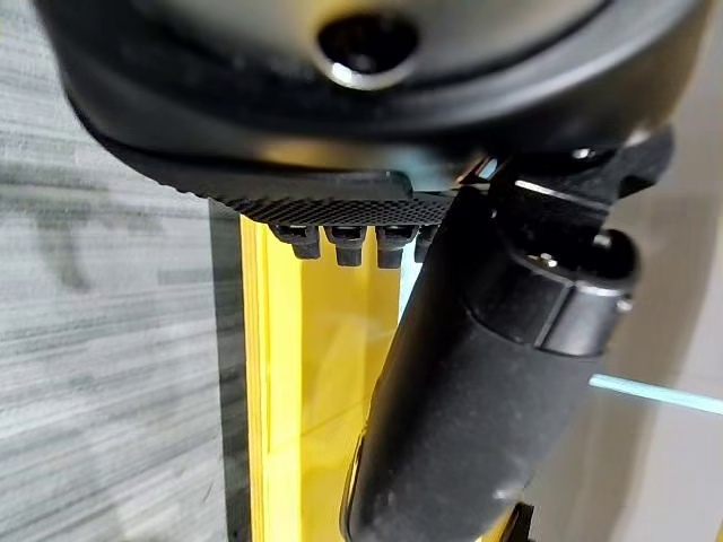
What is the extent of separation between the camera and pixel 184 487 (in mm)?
736

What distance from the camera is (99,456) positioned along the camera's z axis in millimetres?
602

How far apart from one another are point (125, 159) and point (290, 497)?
81.3 cm

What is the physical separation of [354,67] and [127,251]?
70.5 cm

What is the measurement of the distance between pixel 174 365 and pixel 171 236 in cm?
25.7

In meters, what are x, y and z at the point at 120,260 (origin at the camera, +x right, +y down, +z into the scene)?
(-0.446, -0.045, 0.593)

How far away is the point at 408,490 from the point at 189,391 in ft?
2.541

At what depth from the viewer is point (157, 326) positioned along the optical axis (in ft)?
2.147

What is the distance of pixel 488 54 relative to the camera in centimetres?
4.3

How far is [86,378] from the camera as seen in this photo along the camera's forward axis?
1.885 feet

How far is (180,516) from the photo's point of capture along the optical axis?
0.734 meters

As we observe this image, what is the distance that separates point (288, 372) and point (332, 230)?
21.21 inches

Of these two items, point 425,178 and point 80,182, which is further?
point 80,182

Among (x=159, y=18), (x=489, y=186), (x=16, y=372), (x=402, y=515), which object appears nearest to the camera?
(x=159, y=18)

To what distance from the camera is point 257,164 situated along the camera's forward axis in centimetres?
6.0

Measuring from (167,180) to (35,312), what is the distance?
0.656 metres

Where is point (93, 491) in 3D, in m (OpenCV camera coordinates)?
(-0.502, 0.365, 0.598)

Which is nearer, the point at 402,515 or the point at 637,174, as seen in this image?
the point at 637,174

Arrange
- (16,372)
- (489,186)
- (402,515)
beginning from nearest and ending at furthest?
1. (489,186)
2. (402,515)
3. (16,372)

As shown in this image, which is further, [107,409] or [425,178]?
[107,409]

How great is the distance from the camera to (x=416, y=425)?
7.3 centimetres

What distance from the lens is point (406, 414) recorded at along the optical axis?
74 mm

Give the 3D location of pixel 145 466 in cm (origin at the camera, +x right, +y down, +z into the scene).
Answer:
(-45.3, 35.4, 66.6)
